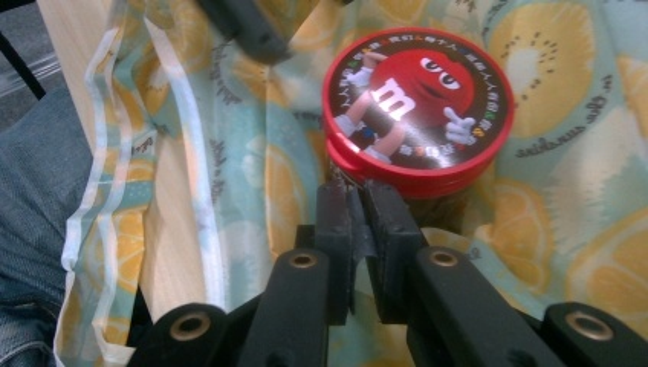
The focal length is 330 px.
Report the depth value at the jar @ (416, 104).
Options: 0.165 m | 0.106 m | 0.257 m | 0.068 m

0.106 m

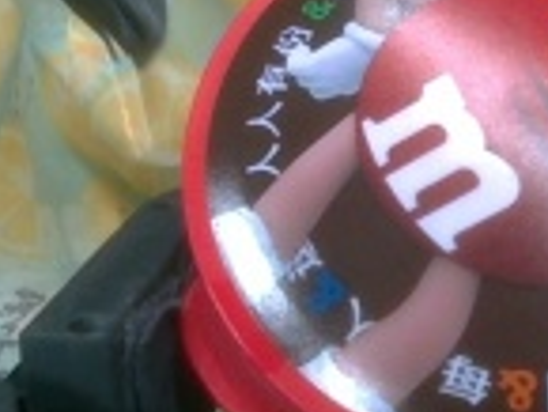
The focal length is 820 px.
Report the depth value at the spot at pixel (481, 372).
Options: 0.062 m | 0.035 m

0.062 m

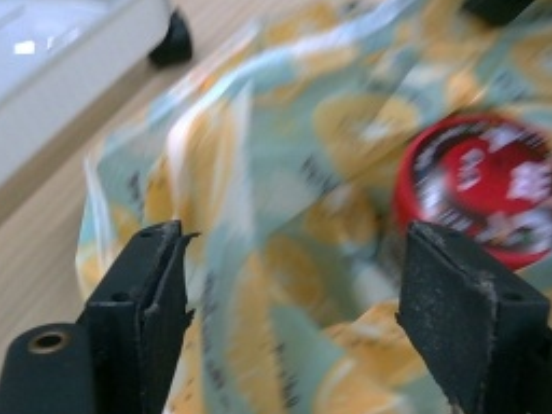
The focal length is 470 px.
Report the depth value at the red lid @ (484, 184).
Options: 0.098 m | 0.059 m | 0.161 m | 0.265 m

0.161 m

